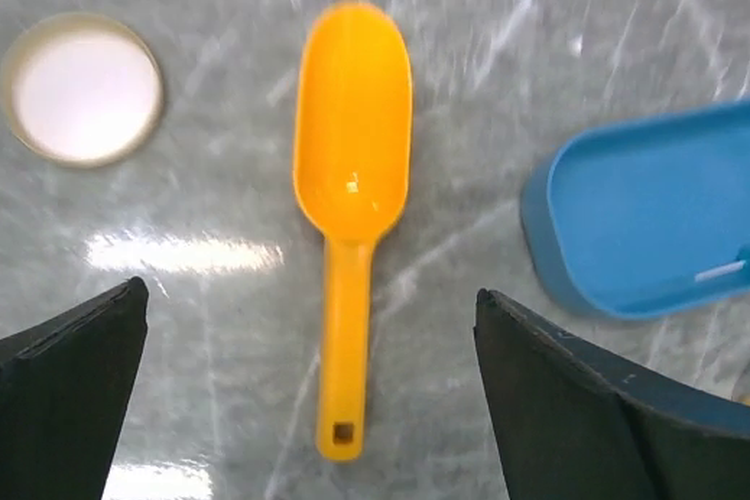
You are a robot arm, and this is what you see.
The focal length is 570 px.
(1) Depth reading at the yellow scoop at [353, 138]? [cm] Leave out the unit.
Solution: 29.8
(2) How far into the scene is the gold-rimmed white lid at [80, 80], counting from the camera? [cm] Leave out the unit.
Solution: 31.9
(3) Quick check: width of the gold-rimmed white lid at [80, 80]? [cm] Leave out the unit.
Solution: 8.7
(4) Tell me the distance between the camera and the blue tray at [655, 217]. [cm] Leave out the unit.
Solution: 33.5
